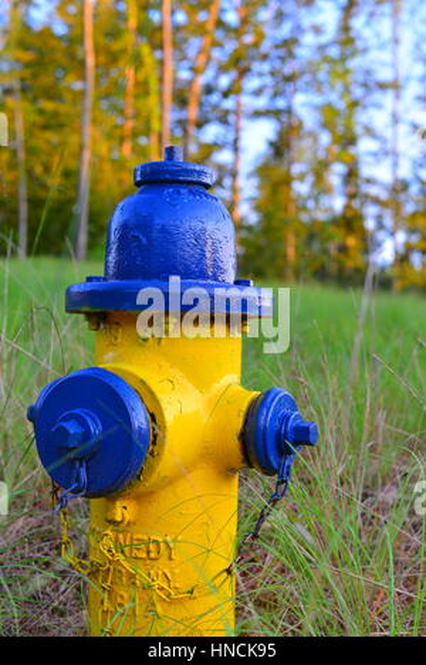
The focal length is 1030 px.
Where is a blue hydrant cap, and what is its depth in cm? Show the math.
Location: (91, 430)
Opposite edges: (61, 379), (124, 487)
Size in the image = √((124 - 61)² + (487 - 379)²) = 125 px
Actual size ≈ 15.5 cm
Distance = focal length · actual size / size in the image = 1030 · 15.5 / 125 = 127.7 cm
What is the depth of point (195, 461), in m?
1.360
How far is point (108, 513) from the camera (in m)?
1.351
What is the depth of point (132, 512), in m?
1.355
